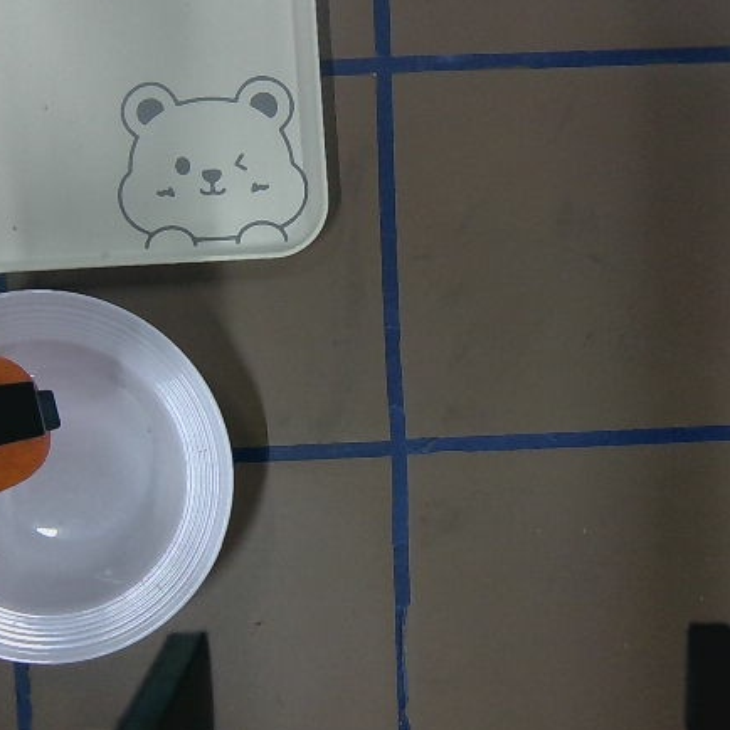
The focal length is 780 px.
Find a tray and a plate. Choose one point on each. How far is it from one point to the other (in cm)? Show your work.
Tray: at (81, 111), depth: about 47.4 cm
Plate: at (58, 569), depth: about 48.2 cm
Offset across the image: about 28.2 cm
Depth offset = 48.2 - 47.4 = 0.8 cm
Distance = sqrt(offset across the image^2 + depth offset^2) = sqrt(28.2^2 + 0.8^2) = 28.2 cm
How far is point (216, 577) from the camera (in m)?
0.497
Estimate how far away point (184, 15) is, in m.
0.472
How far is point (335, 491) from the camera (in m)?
0.496
